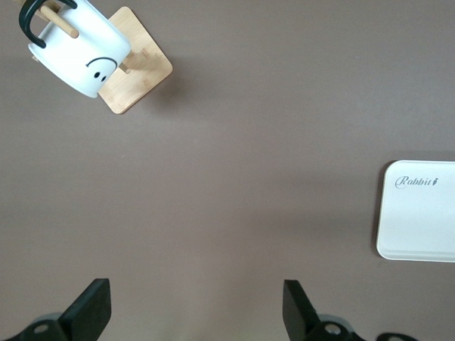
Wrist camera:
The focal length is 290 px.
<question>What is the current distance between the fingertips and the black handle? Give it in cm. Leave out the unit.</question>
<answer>34.6</answer>
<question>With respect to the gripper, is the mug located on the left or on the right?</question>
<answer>left</answer>
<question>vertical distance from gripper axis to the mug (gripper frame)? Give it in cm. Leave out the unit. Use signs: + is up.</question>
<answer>19.2</answer>
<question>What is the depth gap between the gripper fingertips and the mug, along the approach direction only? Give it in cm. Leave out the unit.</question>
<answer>19.7</answer>
